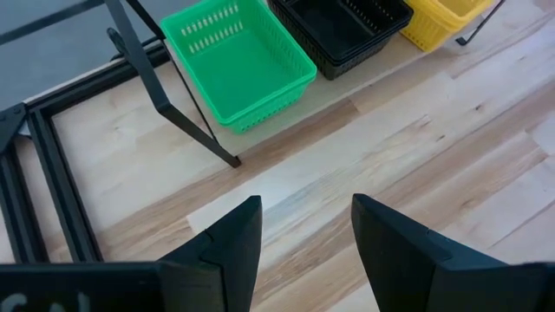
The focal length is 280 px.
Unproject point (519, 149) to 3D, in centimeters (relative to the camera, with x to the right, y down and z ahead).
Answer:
(32.3, -1.3, 37.4)

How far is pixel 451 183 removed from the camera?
0.360m

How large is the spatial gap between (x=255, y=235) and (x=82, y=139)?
15.74 inches

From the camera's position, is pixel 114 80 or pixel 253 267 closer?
pixel 253 267

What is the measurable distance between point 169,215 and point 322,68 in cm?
26.2

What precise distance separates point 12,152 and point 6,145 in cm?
1.3

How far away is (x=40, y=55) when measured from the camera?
4.989 ft

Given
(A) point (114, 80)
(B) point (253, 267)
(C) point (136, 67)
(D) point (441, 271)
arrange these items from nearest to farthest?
(D) point (441, 271)
(B) point (253, 267)
(C) point (136, 67)
(A) point (114, 80)

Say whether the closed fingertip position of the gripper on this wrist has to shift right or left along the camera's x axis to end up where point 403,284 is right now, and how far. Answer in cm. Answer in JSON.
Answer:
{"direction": "right", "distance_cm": 2.1}

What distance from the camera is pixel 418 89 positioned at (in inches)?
16.02

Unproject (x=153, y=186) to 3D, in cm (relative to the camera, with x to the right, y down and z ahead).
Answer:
(-16.4, 3.6, 36.3)

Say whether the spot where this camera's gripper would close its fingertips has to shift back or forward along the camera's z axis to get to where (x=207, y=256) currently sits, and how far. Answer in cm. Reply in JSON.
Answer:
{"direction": "back", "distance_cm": 4.8}

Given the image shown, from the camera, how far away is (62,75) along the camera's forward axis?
1472 mm

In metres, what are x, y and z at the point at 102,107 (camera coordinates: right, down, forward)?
(-0.255, -0.073, 0.400)

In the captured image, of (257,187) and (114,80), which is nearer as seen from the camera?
(257,187)

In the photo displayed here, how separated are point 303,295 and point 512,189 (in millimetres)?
298

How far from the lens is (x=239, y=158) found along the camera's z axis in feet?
1.229

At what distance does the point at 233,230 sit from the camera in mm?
74

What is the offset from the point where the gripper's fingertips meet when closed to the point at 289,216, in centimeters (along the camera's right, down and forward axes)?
(0.1, 5.2, 23.9)

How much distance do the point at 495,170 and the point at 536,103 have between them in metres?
0.130

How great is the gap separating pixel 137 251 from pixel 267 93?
249mm

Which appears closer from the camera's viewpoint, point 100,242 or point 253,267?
point 253,267

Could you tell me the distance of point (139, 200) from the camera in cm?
35.7

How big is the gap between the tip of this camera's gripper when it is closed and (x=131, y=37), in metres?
0.198

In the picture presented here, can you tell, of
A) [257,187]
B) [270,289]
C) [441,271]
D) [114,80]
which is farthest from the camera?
[114,80]

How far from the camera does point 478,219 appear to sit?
34.4 centimetres

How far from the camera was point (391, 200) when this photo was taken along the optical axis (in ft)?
1.160
